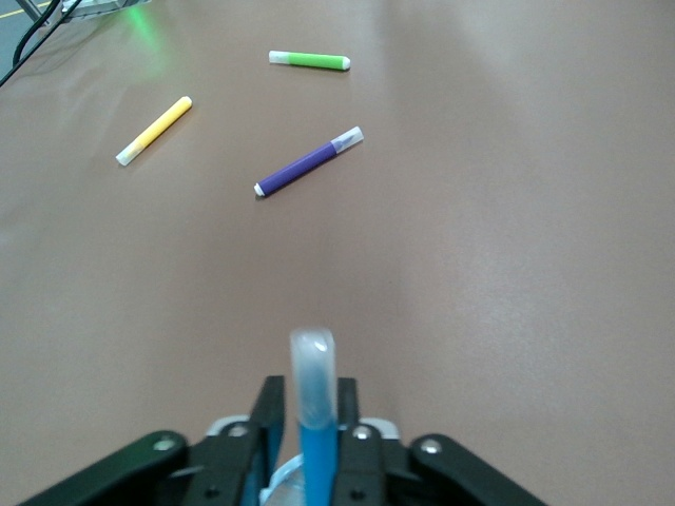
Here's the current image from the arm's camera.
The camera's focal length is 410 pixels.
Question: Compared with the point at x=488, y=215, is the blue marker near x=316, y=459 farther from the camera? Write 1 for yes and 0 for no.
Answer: 0

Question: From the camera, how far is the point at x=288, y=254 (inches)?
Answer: 15.3 inches

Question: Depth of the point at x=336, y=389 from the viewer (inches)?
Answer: 5.7 inches

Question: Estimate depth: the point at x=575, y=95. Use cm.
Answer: 41.1 centimetres

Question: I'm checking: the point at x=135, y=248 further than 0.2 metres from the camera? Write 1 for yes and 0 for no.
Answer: 1

